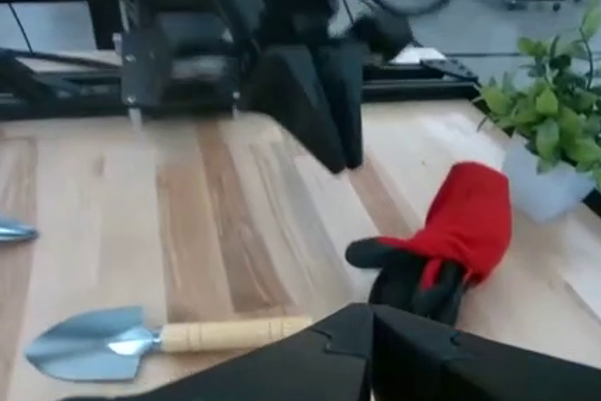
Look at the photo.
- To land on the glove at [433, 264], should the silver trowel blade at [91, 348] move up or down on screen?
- Up
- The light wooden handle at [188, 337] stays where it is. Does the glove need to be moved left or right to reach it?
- Left
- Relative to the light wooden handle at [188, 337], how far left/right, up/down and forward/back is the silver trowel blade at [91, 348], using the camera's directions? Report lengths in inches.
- 2.3 inches to the left, 0.2 inches down, 0.1 inches back
